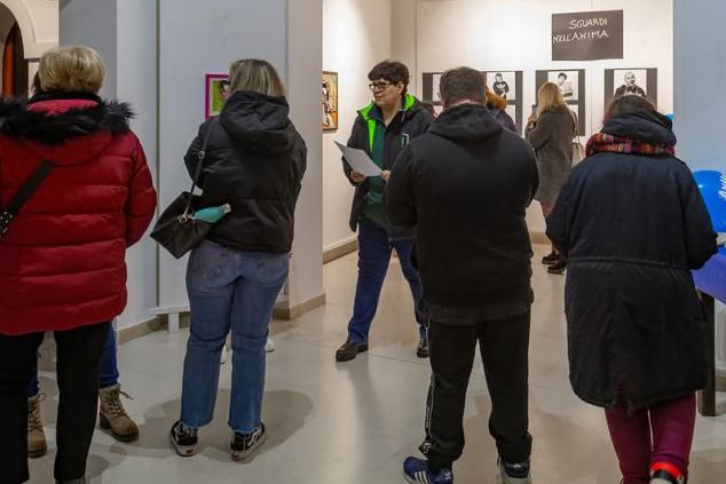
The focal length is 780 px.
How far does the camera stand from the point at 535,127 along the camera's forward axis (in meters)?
7.25

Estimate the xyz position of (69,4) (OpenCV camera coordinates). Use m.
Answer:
(-1.82, -1.48, 4.81)

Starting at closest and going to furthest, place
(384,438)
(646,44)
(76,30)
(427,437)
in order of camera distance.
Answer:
1. (427,437)
2. (384,438)
3. (76,30)
4. (646,44)

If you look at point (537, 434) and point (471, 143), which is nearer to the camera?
point (471, 143)

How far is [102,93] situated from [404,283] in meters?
3.16

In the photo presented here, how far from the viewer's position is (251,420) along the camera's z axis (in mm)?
3081

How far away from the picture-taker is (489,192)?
2535mm

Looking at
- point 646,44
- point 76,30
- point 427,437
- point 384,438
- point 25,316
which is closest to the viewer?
point 25,316

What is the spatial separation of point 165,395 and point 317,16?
10.0ft

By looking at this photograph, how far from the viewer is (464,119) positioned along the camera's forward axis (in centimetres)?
256

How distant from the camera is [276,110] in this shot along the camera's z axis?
115 inches

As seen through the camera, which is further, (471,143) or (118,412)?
(118,412)

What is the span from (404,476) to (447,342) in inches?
25.3

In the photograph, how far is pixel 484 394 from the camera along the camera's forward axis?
395 cm

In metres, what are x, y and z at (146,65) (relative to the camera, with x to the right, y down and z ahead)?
(-1.35, -1.10, 4.83)

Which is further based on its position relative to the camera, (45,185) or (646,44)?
(646,44)

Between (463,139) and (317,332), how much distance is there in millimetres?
2795

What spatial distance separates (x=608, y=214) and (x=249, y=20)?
3.34m

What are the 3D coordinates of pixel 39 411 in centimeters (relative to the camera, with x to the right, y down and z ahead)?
(-134, 70, 318)

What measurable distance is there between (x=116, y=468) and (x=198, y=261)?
2.86 ft

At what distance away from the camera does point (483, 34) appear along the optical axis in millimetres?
8783

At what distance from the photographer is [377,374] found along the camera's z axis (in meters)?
4.24

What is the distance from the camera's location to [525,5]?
28.2 feet
